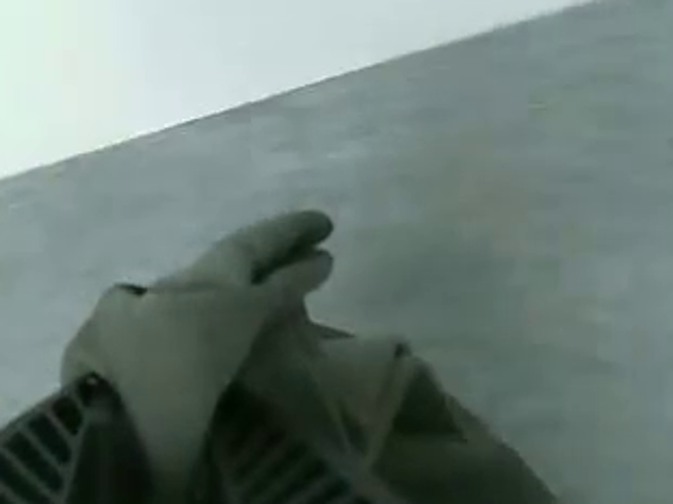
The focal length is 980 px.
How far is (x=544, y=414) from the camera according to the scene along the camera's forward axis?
0.842 feet

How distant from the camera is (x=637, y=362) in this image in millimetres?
263

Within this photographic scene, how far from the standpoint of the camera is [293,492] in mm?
107

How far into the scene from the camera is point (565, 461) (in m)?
0.251

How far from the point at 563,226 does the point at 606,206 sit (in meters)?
0.013

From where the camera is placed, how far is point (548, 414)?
0.257 meters

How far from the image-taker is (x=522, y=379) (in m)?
0.260

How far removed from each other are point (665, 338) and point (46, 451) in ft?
0.633

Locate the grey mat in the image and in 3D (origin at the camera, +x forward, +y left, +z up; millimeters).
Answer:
[652, 180], at (282, -85, 20)

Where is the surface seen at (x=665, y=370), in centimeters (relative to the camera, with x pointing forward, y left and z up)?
(26.2, -8.1, -2.9)

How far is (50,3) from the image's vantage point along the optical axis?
33.8cm

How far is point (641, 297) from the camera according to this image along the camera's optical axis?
269mm

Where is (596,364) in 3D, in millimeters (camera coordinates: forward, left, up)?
(262, -65, -28)
